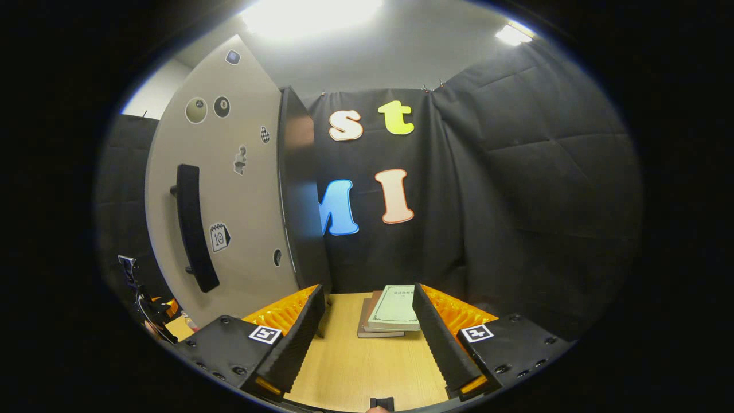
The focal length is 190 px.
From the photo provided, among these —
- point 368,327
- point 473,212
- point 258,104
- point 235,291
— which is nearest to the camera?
point 235,291

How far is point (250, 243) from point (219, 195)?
0.113m

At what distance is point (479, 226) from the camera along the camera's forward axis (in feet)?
2.246

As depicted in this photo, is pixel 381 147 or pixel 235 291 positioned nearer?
pixel 235 291

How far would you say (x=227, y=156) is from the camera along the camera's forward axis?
21.0cm

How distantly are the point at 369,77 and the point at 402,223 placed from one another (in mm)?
1131

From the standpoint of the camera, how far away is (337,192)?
0.865 meters

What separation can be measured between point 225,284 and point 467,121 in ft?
3.324

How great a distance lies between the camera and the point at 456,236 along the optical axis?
0.804 m

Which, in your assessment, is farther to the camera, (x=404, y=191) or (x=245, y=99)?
(x=404, y=191)

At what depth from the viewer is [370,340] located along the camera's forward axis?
45.6 centimetres

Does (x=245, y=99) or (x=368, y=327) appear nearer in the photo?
(x=245, y=99)

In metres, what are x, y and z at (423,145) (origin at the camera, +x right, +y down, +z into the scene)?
(0.295, -0.393, 0.880)

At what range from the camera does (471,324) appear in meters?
0.071

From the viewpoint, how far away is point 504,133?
519 millimetres

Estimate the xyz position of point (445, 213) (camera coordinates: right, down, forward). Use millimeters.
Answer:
(382, 15, 834)

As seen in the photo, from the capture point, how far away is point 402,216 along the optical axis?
87.6 cm

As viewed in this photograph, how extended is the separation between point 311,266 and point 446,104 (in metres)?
1.056

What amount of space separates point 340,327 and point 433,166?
92.6cm

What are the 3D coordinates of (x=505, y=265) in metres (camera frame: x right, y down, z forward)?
(0.574, 0.263, 0.568)

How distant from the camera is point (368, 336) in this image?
0.474 metres

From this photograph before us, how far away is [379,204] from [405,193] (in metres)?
0.144

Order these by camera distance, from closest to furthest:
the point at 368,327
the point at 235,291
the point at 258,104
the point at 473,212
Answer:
the point at 235,291, the point at 258,104, the point at 368,327, the point at 473,212
